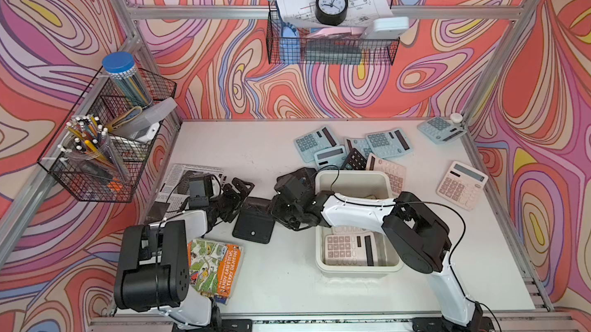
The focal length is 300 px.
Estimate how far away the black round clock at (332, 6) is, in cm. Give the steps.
Real size ≈ 8.6 cm
Edge pixels: (315, 6), (348, 6)
Size in the image = 348 - 315 = 33 px
Depth = focal length * real size / size in the image = 300 * 8.6 / 33 = 78.2 cm
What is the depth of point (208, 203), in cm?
75.4
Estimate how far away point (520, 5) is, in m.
0.906
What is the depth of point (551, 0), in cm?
83.5
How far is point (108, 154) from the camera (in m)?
0.670
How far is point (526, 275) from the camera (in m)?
0.871
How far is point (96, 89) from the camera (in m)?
0.767
